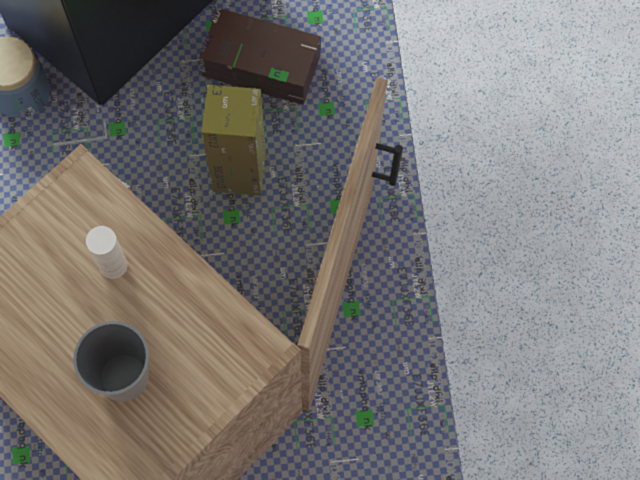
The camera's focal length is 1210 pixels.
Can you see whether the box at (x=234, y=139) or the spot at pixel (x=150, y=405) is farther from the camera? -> The box at (x=234, y=139)
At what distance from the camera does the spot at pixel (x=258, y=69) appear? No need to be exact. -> 1.8 metres
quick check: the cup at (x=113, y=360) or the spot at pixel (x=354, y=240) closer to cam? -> The cup at (x=113, y=360)
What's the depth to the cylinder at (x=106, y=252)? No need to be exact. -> 1.3 metres
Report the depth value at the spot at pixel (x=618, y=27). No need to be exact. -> 2.7 metres
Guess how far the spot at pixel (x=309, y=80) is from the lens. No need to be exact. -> 1.8 metres
